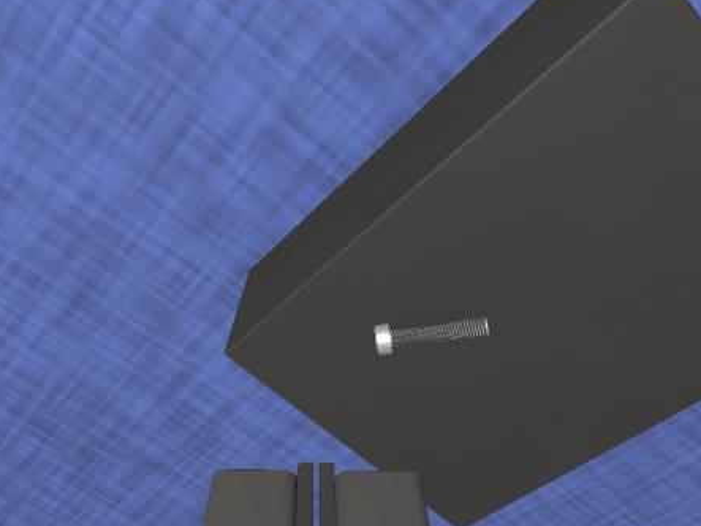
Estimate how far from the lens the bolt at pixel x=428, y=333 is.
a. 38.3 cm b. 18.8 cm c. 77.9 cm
b. 18.8 cm
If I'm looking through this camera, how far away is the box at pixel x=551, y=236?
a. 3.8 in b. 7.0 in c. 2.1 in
b. 7.0 in
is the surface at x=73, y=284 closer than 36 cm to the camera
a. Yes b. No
a. Yes
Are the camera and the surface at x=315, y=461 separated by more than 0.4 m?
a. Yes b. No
b. No
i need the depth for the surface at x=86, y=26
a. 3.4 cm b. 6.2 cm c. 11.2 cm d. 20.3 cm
d. 20.3 cm
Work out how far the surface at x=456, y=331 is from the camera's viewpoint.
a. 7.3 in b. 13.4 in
a. 7.3 in
